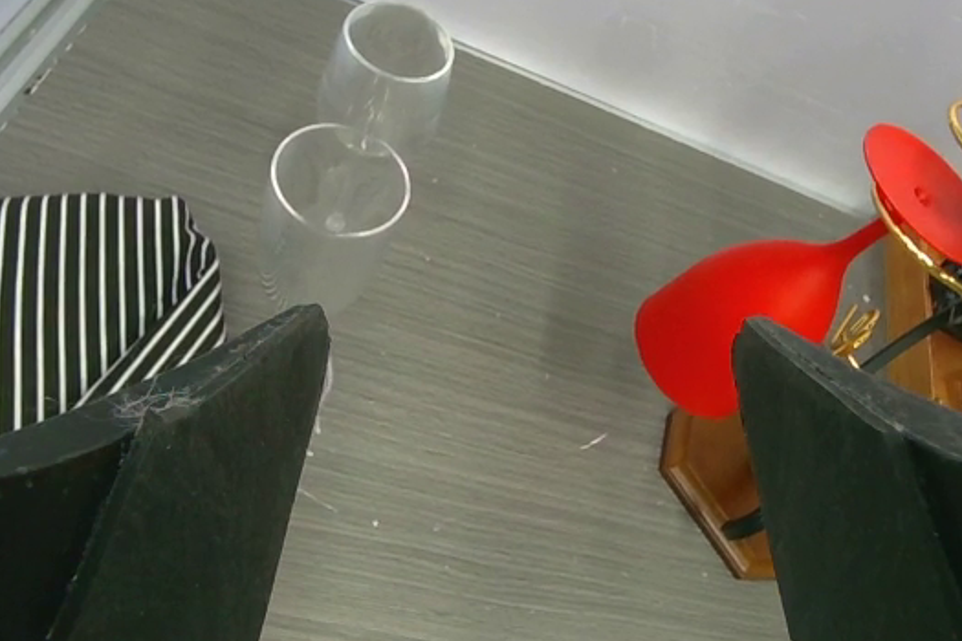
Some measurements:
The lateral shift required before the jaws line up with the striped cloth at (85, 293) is 24.7 cm to the left.
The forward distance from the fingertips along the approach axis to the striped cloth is 14.2 cm.
